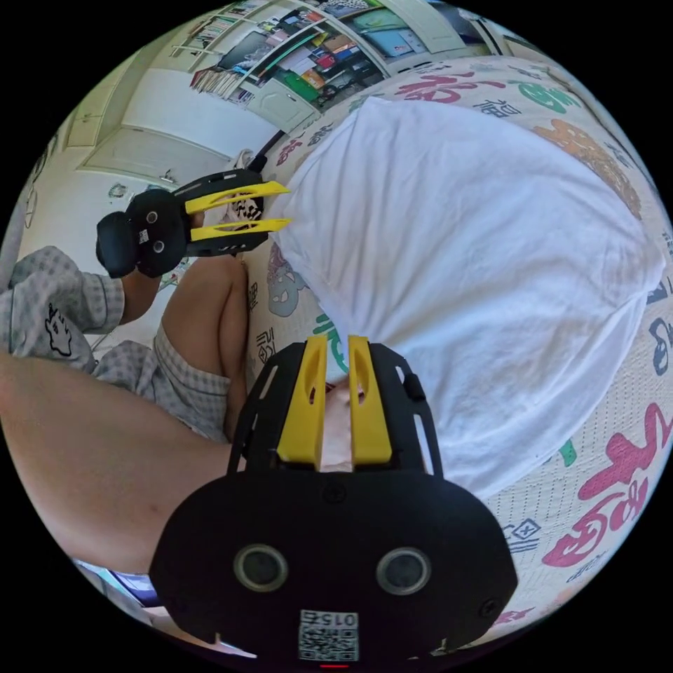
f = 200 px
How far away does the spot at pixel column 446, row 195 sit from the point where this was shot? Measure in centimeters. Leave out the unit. 14.2
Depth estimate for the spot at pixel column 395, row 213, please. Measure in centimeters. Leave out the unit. 17.7
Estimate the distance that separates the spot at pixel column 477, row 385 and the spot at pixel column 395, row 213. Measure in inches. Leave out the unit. 7.1
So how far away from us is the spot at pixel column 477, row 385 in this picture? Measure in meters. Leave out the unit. 0.129
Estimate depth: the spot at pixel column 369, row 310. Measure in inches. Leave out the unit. 7.6
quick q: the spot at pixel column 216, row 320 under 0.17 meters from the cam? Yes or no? No.
